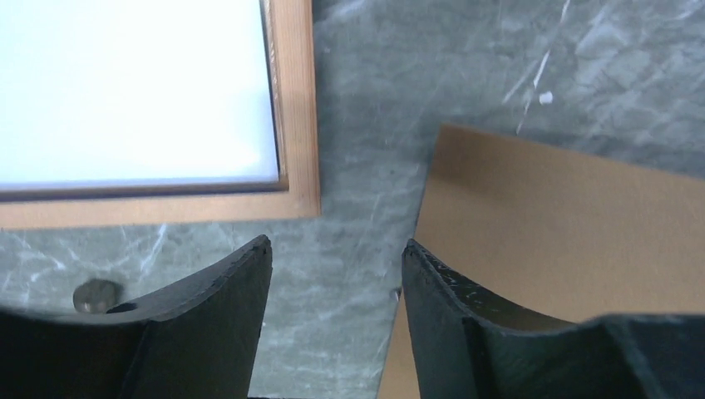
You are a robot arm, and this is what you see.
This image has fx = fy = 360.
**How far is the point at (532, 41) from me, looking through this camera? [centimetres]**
16.9

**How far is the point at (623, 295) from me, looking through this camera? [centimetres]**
16.8

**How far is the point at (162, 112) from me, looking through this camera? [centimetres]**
17.1

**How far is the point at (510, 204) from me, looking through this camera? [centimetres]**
17.8

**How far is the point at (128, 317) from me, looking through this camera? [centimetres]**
6.5

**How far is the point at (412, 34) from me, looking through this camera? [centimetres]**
16.4

